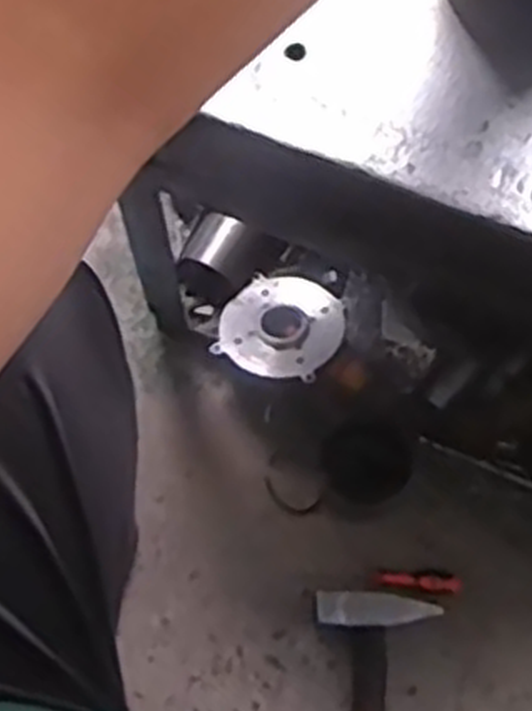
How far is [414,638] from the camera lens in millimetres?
928

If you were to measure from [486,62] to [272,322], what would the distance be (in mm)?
412

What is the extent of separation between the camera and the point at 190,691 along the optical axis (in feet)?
3.033

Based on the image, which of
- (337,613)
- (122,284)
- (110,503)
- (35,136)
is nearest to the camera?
(35,136)

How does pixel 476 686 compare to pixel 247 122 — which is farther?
pixel 476 686

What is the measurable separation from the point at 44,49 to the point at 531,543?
32.75 inches

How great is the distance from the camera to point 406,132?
598 mm

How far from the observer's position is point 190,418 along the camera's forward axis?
1007 millimetres

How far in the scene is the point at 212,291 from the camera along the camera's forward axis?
1.008 metres

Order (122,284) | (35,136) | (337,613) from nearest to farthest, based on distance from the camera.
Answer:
(35,136)
(337,613)
(122,284)

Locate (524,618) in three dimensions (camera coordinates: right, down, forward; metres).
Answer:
(0.247, 0.250, 0.941)

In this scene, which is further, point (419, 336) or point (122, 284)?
point (122, 284)

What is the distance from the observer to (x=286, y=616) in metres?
0.943

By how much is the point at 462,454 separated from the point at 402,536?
9.9 cm

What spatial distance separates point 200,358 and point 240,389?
5.3 centimetres

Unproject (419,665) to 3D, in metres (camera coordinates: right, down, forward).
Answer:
(0.143, 0.288, 0.923)

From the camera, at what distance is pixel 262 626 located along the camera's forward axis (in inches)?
37.10

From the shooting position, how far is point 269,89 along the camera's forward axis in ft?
1.960

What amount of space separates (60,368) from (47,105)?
0.331m

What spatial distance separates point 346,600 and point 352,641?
48 mm

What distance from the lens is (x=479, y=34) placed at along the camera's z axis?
0.608m

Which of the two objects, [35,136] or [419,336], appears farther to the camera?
[419,336]

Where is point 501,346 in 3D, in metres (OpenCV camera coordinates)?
(0.227, -0.009, 0.943)
